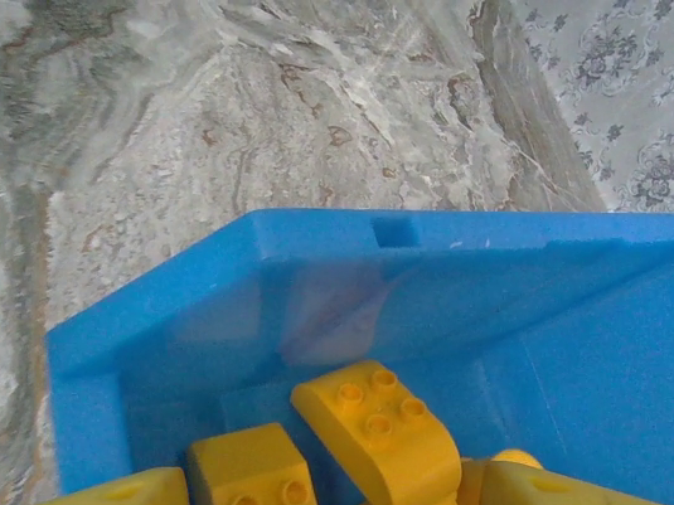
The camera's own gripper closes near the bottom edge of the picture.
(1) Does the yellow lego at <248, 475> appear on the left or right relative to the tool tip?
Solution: left
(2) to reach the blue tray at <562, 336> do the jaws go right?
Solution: yes
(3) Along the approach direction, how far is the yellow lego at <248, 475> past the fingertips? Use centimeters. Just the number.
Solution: 3.8
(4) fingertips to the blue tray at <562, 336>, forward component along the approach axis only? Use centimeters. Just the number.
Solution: 14.2
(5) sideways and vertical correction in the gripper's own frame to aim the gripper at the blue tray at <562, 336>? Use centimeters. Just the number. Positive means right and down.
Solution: 11.4, 4.7
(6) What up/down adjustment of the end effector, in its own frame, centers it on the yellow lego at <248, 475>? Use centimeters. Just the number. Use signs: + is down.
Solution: 3.4
